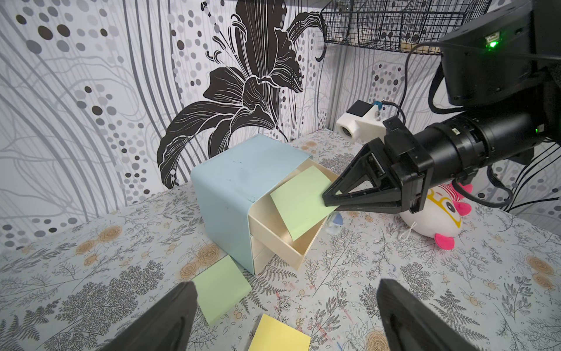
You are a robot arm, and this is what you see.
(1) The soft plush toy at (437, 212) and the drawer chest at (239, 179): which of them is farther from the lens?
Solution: the soft plush toy
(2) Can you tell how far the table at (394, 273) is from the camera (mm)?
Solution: 369 millimetres
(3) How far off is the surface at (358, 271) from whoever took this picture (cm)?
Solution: 36.9 centimetres
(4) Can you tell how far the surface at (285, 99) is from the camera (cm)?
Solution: 68.2 centimetres
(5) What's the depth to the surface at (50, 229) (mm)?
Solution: 400 millimetres
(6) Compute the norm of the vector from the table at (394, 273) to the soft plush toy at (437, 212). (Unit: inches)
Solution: 5.8 inches
